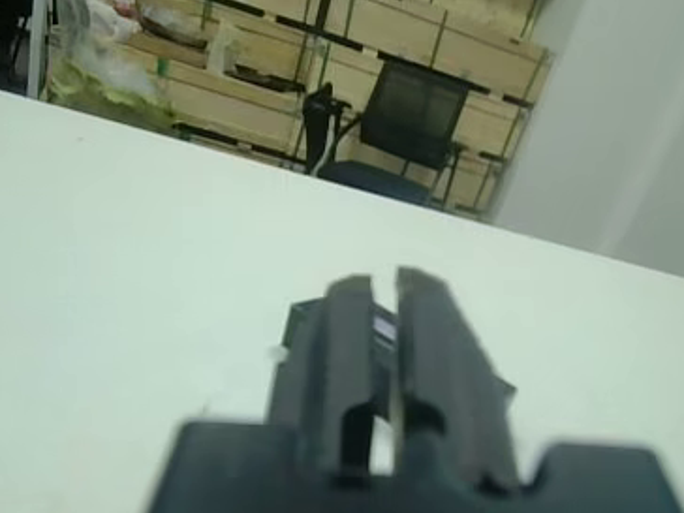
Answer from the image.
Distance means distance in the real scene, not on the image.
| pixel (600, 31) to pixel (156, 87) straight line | 2.00 m |
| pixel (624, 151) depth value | 2.76 m |
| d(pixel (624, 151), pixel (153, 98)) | 2.19 m |
